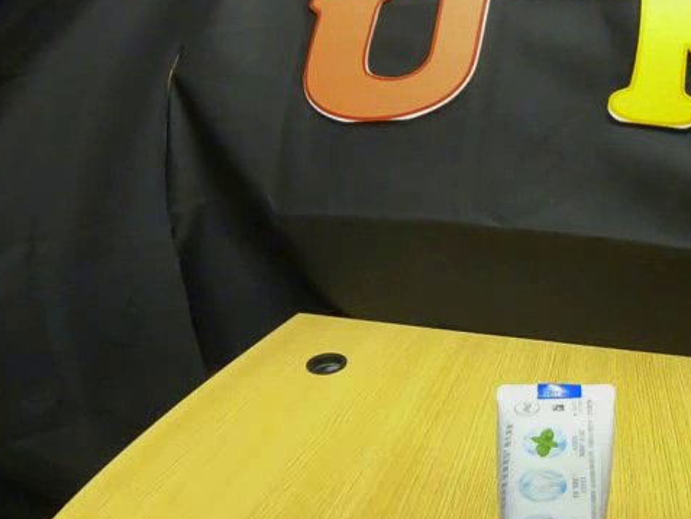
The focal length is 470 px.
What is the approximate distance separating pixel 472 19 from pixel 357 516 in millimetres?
629

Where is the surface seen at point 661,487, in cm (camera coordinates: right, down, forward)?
(22.8, 19.9, 24.5)

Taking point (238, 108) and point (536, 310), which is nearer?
point (536, 310)

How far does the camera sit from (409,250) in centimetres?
57.6

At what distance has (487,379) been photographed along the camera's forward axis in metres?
0.446

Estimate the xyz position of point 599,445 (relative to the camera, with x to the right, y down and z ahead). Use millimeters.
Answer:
(70, 61, 105)

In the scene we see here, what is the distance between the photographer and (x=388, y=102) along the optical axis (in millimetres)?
582

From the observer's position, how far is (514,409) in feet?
0.402

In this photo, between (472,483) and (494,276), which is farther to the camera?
(494,276)

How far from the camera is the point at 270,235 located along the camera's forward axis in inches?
26.99

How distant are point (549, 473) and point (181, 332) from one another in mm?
729

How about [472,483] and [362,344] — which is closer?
[472,483]

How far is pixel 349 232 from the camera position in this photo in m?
0.615

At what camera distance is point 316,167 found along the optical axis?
633 millimetres

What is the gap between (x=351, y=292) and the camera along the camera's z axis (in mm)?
637

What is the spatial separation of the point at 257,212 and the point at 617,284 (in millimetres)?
514

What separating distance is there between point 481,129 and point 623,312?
1.013 feet
